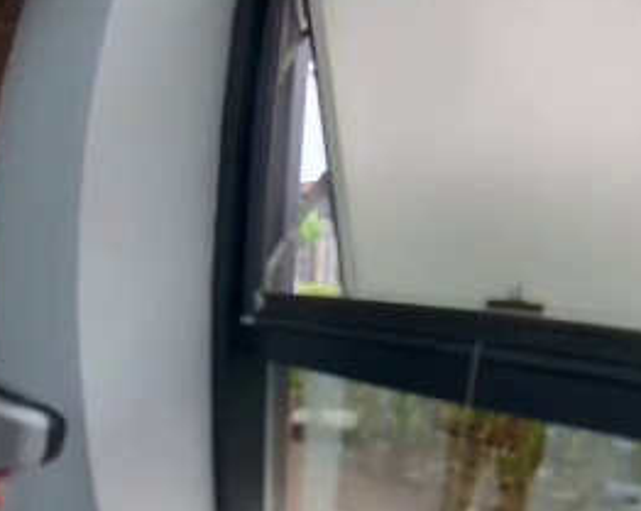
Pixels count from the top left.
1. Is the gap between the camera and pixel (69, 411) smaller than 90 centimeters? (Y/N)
Y
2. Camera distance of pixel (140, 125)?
55.9 centimeters
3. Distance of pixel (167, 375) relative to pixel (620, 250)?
84.0 centimeters
